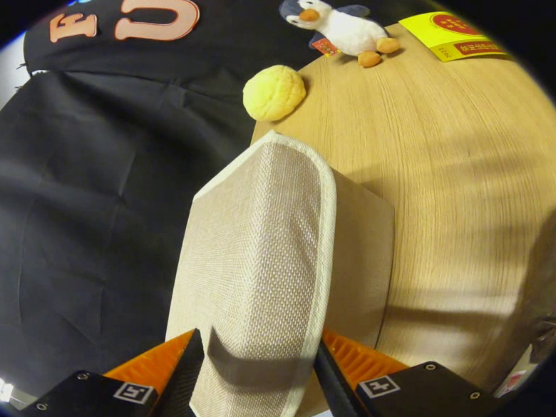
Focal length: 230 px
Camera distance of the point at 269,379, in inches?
That's 3.7 in.

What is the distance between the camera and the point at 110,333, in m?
The depth is 0.588 m.

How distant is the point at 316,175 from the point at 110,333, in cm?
Close to 96.5 cm.

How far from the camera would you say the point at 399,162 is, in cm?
28.1 cm from the camera.

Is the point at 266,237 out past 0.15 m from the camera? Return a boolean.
false

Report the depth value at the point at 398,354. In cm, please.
Around 18.1 cm.

